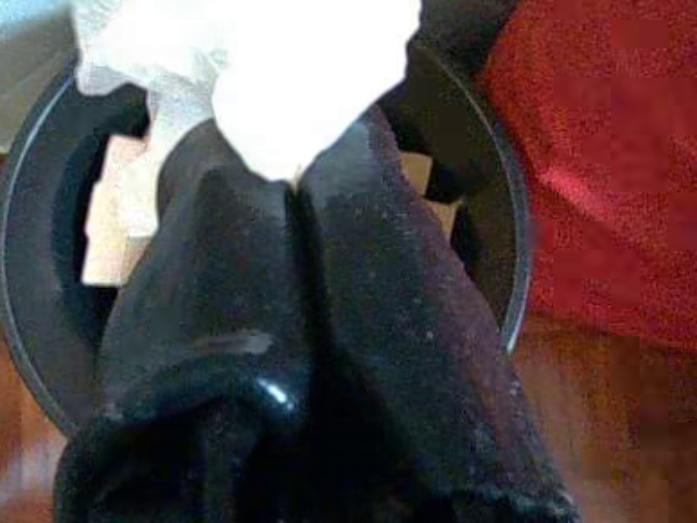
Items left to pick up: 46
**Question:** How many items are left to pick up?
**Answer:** 46 items

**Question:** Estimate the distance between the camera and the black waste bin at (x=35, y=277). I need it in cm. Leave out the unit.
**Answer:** 40.5

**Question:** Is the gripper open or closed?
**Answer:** The gripper is closed, with its fingers pinched around an item.

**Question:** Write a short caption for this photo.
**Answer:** A dark gripper holds something white over a round black container beside a red object.

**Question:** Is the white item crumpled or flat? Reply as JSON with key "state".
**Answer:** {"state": "crumpled"}

